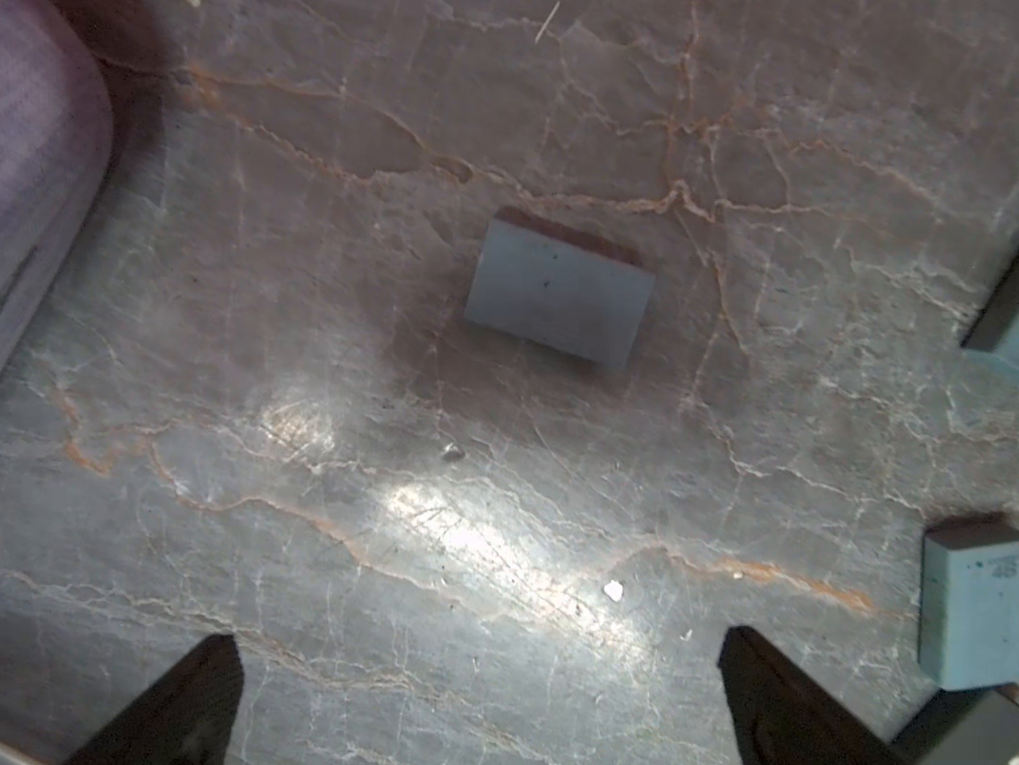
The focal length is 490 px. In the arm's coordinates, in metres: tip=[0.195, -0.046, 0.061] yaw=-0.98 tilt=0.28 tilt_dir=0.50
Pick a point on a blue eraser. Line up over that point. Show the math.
Blue eraser: at (560, 289)
Where the gripper would land: (475, 519)
Error right in the image ≈ 0.021 m
Error up in the image ≈ 0.064 m
Image right, in the arm's axes = (cos(yaw), sin(yaw)) = (cos(-0.98), sin(-0.98)) = (0.557, -0.830)
Image up, in the arm's axes = (-sin(yaw), cos(yaw)) = (0.830, 0.557)
Move = error right × image right + error up × image up = 0.021 × (0.557, -0.830) + 0.064 × (0.830, 0.557) = (0.065, 0.018) m
New position = tip + move = (0.195, -0.046) + (0.065, 0.018) = (0.260, -0.028) m
Distance to move = √(0.065² + 0.018²) = 0.067 m
Lined up already (within 0.02 m)? 0.067 ≥ 0.02, so no
